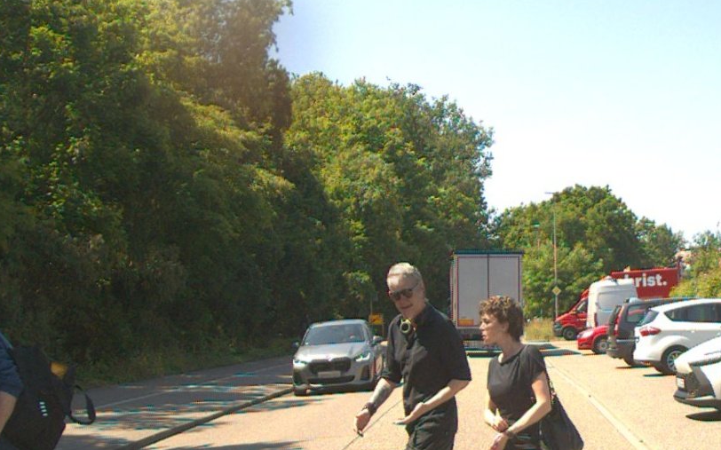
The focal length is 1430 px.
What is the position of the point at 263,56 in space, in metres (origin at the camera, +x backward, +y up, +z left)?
(-65.66, 7.17, 4.29)

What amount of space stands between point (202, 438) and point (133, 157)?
17742mm

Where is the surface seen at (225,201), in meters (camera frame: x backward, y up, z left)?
(-48.63, 0.72, 4.45)

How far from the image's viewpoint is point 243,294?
58.4m

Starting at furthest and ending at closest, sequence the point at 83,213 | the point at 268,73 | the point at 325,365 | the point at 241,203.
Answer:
the point at 268,73 > the point at 241,203 > the point at 83,213 > the point at 325,365

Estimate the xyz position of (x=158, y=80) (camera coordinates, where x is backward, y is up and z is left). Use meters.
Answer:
(-44.60, 4.14, 6.05)

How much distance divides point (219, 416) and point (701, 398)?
9.35m

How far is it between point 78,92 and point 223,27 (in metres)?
25.9

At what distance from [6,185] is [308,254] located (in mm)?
33667

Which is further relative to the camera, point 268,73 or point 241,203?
point 268,73

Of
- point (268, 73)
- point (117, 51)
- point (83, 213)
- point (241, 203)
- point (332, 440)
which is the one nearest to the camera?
point (332, 440)

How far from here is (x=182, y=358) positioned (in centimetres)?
4356

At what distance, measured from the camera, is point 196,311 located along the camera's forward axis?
49.1 meters

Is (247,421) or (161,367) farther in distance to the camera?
(161,367)

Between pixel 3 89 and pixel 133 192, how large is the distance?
5.01 meters

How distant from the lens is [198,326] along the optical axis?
48662 mm

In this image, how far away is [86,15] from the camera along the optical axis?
33.8m

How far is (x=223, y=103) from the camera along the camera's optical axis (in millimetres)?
57879

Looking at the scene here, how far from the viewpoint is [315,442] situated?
59.9 feet

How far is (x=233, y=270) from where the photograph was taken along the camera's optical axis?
57805 millimetres

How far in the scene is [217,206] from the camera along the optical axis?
1927 inches

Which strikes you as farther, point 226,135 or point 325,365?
point 226,135

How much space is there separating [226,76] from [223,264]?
14521mm
